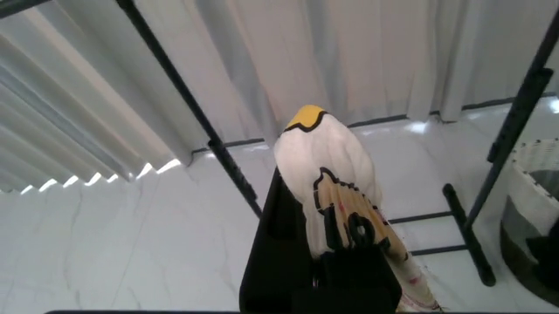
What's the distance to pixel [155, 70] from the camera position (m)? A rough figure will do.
around 1.34 m

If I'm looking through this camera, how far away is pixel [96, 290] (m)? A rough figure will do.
around 1.36 m

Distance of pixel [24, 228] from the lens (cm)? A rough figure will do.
around 176 cm

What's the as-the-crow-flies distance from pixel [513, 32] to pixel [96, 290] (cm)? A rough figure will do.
around 219 cm

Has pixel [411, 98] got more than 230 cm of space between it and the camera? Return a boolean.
false

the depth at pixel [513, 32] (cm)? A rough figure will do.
around 116 cm

